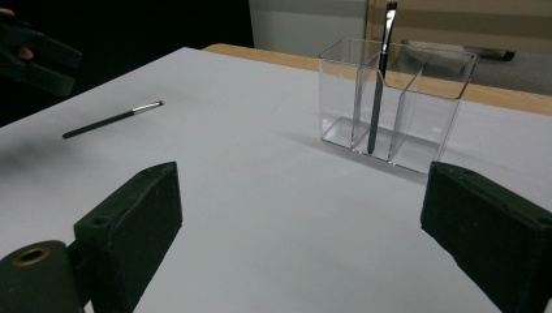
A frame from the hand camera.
Between the surface at x=380, y=162 and the surface at x=162, y=41, the greater distance from the camera belongs to the surface at x=162, y=41.
Relative to the camera, the surface at x=396, y=125 sits at a depth of 26.5 cm.
How much farther the surface at x=527, y=64 is than the surface at x=524, y=174 from the camera: 138.5 cm.
The actual distance between the surface at x=396, y=125 and the surface at x=380, y=162 is close to 4.7 cm.
The estimated depth of the surface at x=38, y=213 from the camera is 29.5 cm.
The vector from the surface at x=310, y=201 to the surface at x=524, y=174 has a length of 20.1 cm.
A string stretched from the surface at x=162, y=41 to the surface at x=38, y=213 would measure 135.7 cm.
